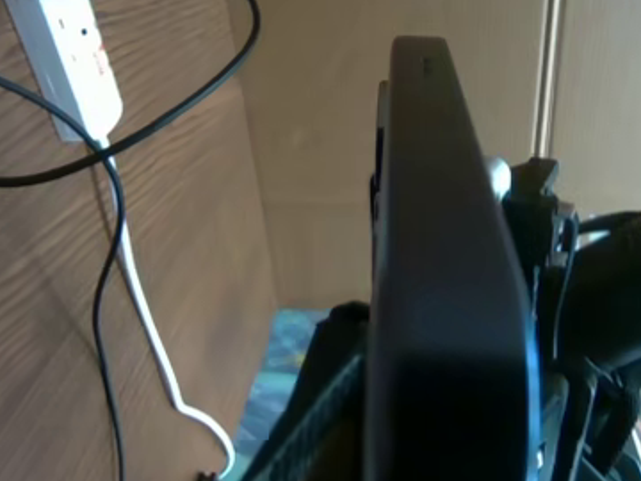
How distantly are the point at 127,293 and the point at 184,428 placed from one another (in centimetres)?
18.5

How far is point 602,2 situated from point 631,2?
3.7cm

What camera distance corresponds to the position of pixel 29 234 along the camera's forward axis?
1.337 ft

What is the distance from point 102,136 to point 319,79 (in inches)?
17.39

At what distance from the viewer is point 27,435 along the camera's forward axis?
0.40m

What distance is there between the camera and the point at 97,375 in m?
0.48

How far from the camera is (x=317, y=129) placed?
0.87 m

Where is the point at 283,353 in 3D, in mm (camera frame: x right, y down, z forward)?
(-65, 212, 1099)

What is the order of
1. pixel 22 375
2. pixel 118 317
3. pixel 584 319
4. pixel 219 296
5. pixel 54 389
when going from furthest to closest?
pixel 219 296 > pixel 118 317 > pixel 54 389 > pixel 22 375 > pixel 584 319

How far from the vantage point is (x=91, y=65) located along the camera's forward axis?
0.44m

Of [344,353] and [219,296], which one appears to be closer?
[344,353]

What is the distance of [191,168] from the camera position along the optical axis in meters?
0.67

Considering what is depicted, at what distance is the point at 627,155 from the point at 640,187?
60 millimetres

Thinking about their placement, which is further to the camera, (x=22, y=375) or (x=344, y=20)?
(x=344, y=20)

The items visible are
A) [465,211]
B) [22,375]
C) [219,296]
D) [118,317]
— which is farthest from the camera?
[219,296]

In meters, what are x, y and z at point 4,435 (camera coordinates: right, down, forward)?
(-0.195, 0.121, 0.379)

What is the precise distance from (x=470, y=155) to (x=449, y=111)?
17 mm

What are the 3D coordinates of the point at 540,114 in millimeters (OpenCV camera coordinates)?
(318, -182, 809)

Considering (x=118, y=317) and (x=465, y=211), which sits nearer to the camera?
(x=465, y=211)

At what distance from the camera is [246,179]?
0.86m

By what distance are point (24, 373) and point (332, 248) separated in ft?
2.01

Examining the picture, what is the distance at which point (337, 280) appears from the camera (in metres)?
1.00

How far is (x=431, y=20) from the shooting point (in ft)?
2.53
